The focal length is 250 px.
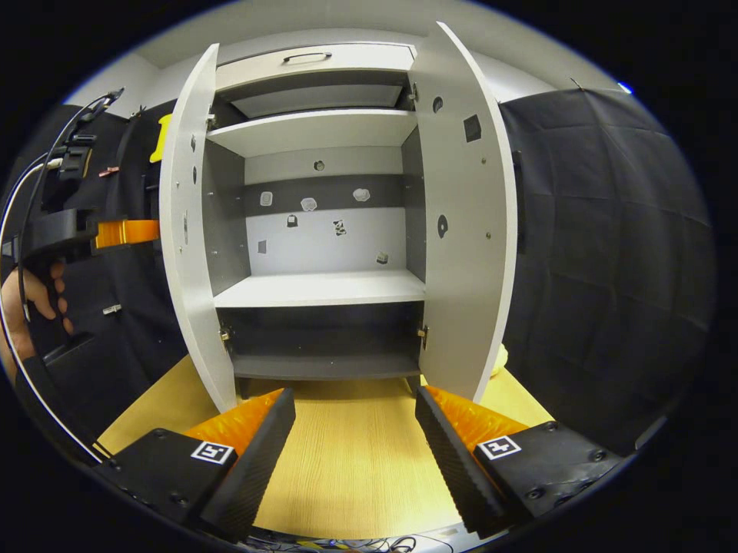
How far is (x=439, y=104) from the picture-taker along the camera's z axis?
0.28 metres

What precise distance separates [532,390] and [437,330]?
819mm

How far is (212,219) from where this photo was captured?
44.6 cm

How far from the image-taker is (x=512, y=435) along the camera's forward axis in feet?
0.22

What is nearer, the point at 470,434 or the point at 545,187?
the point at 470,434

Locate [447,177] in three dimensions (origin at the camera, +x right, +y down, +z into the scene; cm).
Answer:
(11.8, -16.6, 32.3)

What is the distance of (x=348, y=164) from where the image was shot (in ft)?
2.02

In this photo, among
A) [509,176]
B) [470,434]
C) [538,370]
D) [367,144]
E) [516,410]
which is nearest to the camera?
[470,434]

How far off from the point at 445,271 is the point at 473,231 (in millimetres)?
109

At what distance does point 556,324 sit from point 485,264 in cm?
77.5

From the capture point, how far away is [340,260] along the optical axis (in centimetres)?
67.7

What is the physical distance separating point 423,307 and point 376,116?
0.48 metres

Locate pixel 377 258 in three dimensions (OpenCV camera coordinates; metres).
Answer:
(0.025, -0.057, 0.684)

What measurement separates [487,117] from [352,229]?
50.3cm

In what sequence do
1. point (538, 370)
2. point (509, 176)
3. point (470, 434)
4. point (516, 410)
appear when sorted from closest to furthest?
point (470, 434)
point (509, 176)
point (516, 410)
point (538, 370)

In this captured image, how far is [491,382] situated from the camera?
582mm

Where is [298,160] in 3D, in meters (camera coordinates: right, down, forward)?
(-0.190, -0.369, 0.598)

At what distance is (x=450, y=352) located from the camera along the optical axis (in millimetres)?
354

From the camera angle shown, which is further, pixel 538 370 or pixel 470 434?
pixel 538 370

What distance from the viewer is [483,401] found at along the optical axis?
51.0 cm

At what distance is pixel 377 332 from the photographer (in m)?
0.69

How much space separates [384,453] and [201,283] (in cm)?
51.3
